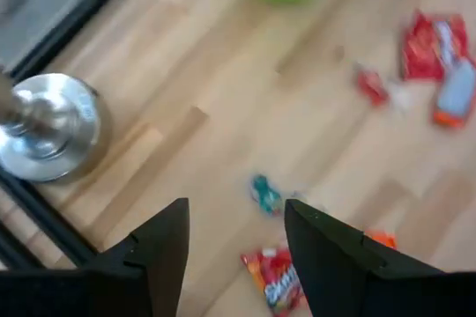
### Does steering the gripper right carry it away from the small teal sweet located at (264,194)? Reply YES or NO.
NO

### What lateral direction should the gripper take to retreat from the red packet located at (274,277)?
left

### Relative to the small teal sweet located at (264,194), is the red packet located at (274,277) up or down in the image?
down

